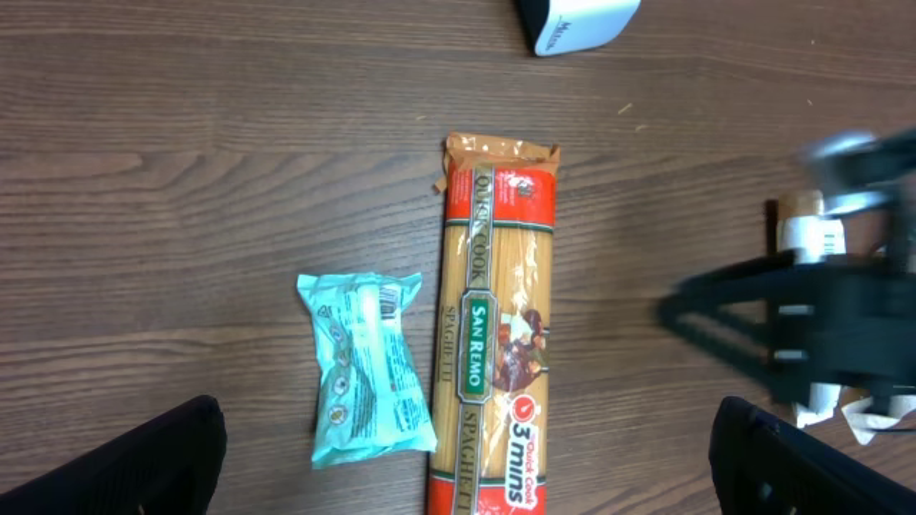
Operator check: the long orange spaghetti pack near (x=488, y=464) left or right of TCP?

right

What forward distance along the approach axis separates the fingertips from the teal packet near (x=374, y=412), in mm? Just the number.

159

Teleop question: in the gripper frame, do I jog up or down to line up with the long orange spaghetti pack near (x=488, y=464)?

down

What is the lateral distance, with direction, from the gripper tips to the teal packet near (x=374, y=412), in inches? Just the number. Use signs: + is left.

+2.2

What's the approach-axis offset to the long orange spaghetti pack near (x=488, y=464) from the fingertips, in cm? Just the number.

14.9

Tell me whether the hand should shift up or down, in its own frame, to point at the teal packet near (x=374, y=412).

down

